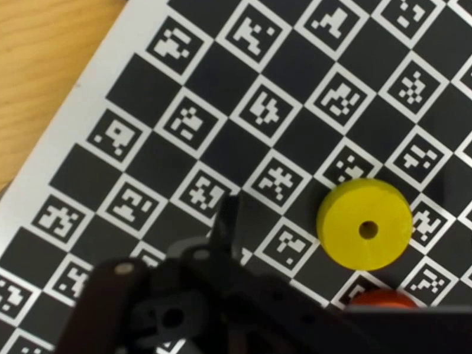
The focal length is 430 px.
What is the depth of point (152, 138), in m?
0.161
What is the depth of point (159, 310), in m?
0.111
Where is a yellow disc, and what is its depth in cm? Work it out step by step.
Position in the image: (364, 224)
Endpoints: (317, 224), (411, 224)
Size in the image = 411 - 317 = 94 px
Real size ~ 3.6 cm
Depth = focal length * real size / size in the image = 430 * 3.6 / 94 = 16.5 cm
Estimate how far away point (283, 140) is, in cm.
16.5
